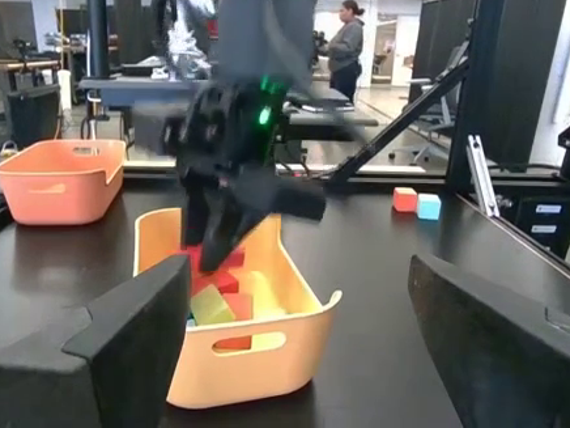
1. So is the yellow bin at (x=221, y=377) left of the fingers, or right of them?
Easy: left.
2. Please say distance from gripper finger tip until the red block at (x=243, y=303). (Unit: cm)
I'd put it at 29.0cm.
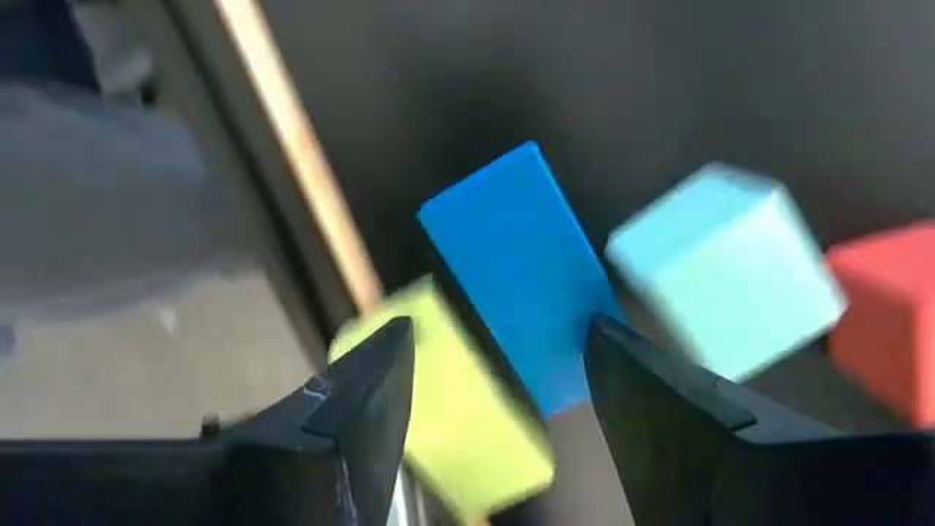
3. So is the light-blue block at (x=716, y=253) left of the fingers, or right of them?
Easy: right.
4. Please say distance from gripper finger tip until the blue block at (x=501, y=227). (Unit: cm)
I'd put it at 2.8cm.
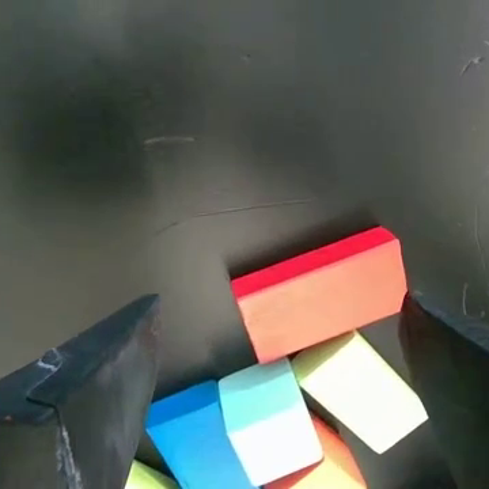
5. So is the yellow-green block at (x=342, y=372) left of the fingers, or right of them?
Easy: right.
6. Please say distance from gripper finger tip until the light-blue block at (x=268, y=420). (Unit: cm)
I'd put it at 6.4cm.
